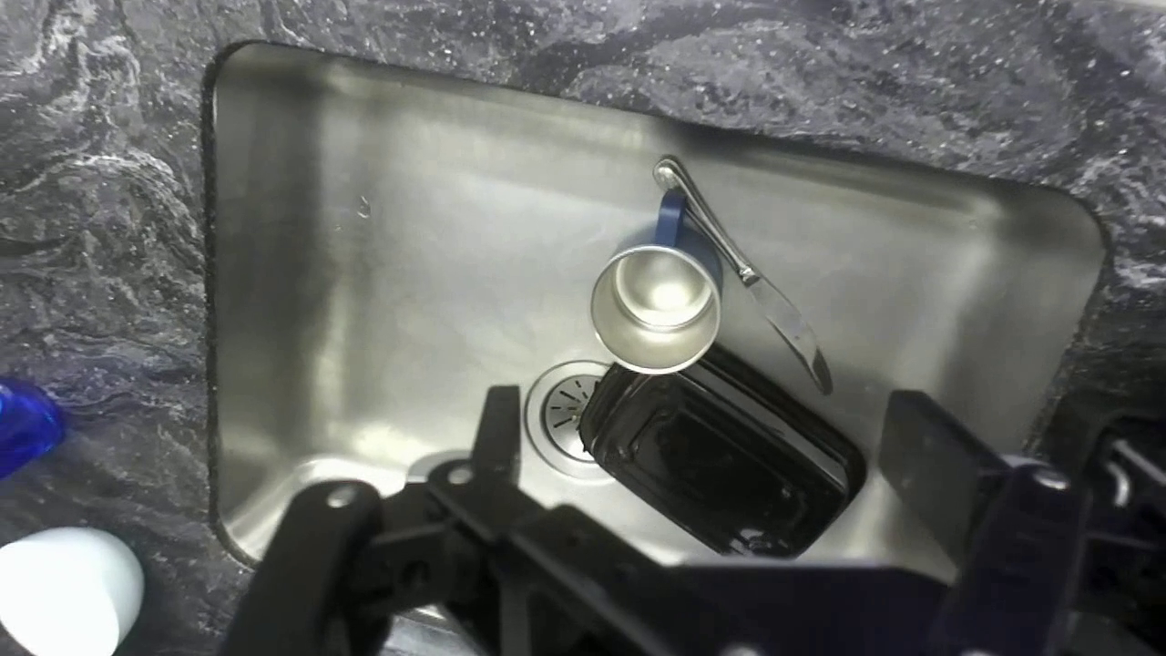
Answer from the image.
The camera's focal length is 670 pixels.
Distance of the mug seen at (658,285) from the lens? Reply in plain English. Somewhere near 53.6 cm.
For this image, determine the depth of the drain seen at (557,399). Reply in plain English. Approximately 59.0 cm.
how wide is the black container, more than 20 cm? no
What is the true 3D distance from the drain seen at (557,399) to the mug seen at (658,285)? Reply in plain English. About 13.8 cm.
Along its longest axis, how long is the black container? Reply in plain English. 21.0 cm end to end.
